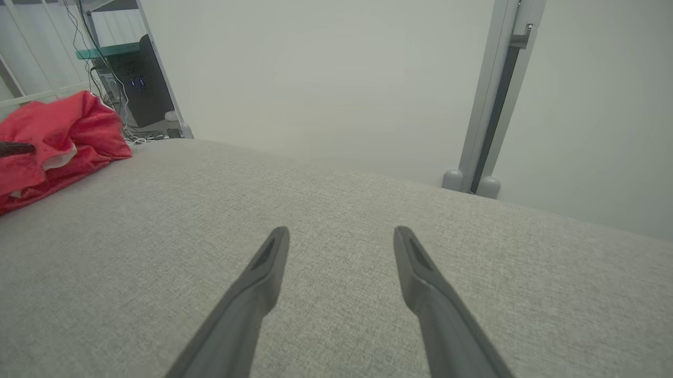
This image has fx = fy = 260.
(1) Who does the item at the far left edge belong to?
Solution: The photo can't tell me who owns it.
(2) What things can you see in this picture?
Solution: I can see two gripper fingers, a grey speckled surface, pale panels with an upright frame between them, a bundle of red fabric, and some cables near a dark object.
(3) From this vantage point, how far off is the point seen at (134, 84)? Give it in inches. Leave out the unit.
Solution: 67.3
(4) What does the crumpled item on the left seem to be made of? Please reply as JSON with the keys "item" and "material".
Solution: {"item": "crumpled red item", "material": "fabric"}
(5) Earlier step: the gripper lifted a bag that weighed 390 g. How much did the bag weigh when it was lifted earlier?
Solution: 390 g
